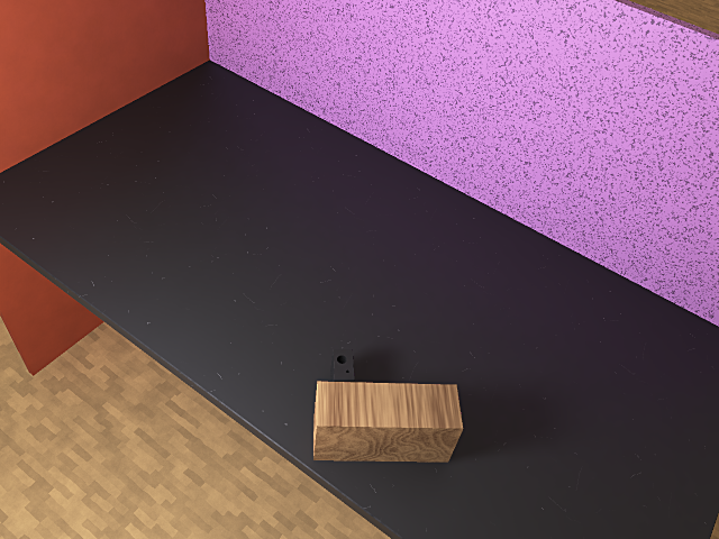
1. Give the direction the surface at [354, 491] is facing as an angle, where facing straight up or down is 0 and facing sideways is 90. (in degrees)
0
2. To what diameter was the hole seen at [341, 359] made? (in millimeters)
17
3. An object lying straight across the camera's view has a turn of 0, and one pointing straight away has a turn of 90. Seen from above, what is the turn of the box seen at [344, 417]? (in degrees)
2
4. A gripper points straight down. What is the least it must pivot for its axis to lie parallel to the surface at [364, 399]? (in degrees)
90
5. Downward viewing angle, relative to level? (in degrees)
48
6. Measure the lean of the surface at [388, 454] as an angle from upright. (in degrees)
0
